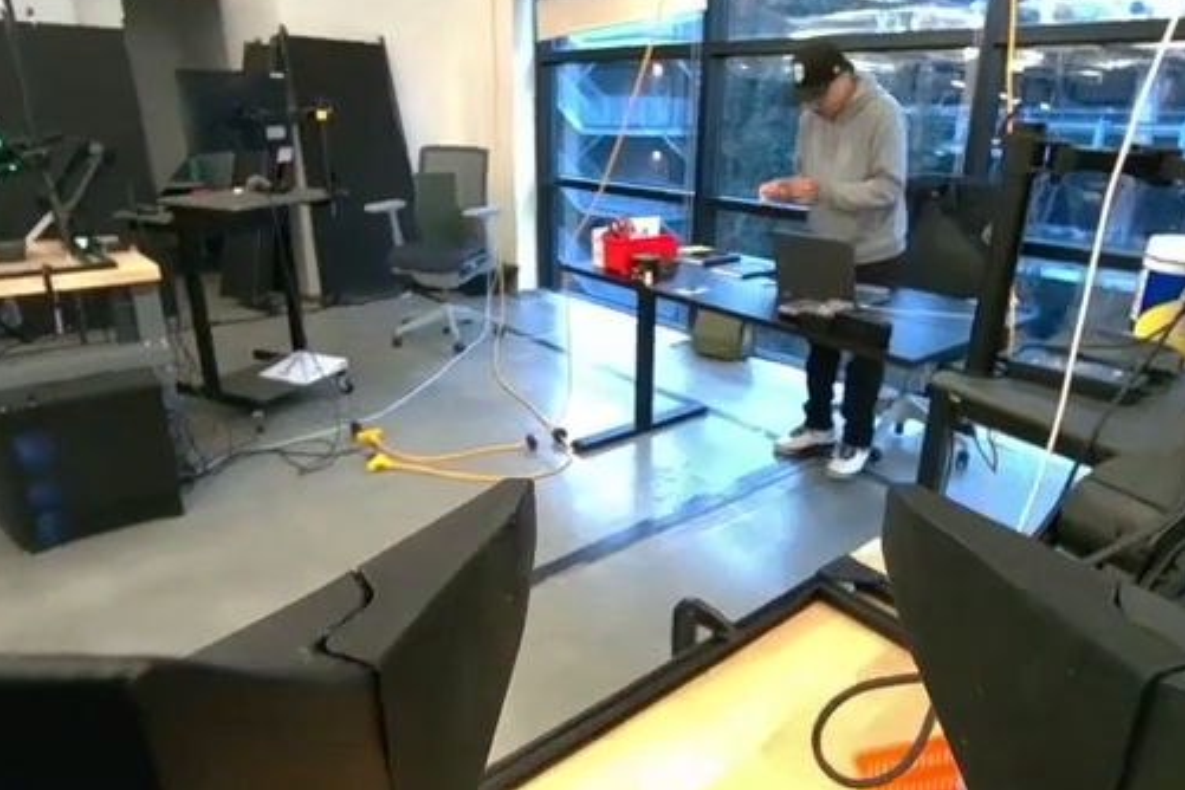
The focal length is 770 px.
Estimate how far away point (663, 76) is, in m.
4.72
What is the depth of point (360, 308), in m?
5.16
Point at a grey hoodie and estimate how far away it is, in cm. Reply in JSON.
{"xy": [852, 147], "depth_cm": 258.1}
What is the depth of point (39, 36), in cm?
334.9
